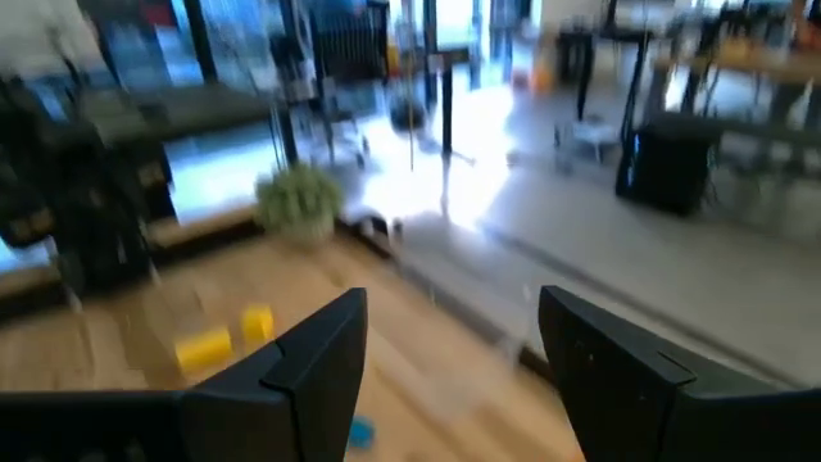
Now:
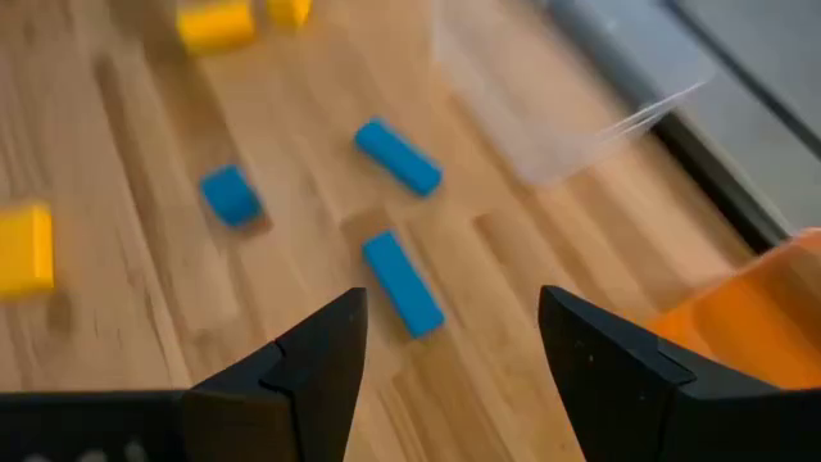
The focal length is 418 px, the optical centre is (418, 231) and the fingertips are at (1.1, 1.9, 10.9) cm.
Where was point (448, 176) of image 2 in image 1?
[378, 429]
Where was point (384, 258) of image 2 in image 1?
out of view
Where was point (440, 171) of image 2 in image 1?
[373, 427]
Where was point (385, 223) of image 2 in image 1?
out of view
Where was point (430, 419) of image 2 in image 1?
out of view
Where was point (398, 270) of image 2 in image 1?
out of view
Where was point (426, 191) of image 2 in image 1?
[363, 445]
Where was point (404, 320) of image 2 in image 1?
out of view
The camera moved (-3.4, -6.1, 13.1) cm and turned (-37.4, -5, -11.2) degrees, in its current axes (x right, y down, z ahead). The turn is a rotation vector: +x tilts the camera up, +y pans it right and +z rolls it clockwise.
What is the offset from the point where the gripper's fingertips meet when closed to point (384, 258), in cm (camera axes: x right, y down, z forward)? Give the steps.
Match in image 1: out of view, so can't triangulate
Estimated depth: about 29.5 cm
Right of the camera = (x - centre x) * depth / focal length = (384 - 418) * 29.5 / 418 = -2.4 cm
Down from the camera = (y - centre y) * depth / focal length = (258 - 231) * 29.5 / 418 = 1.9 cm
Offset = (right, down, depth) - fingertips = (-2.4, 1.9, 29.5) - (1.1, 1.9, 10.9) = (-3.5, 0.0, 18.6) cm
Would the fingertips close on that exact spot? no
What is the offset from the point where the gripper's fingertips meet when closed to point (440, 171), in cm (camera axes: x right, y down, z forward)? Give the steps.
Match in image 1: (373, 427)
Lens distortion: small
Without the rotation = (373, 427) rotated by (37.4, 5, 11.2) degrees = (404, 133)
Disparity in y = 133 - 171 = -38 px
Pixels from centre = 133 - 231 = -98 px
Depth = (focal length * move down - pixels from centre * move ahead) / disparity = (418 * (-6.1) - (-98) * 13.1) / (-38) = (-2549.8 - (-1283.8)) / (-38) = -1266 / (-38) = 33.3 cm
Right of the camera = (x - centre x) * depth / focal length = (440 - 418) * 33.3 / 418 = 1.8 cm
Down from the camera = (y - centre y) * depth / focal length = (171 - 231) * 33.3 / 418 = -4.8 cm
Offset = (right, down, depth) - fingertips = (1.8, -4.8, 33.3) - (1.1, 1.9, 10.9) = (0.7, -6.7, 22.4) cm
Would the fingertips close on that exact spot? no
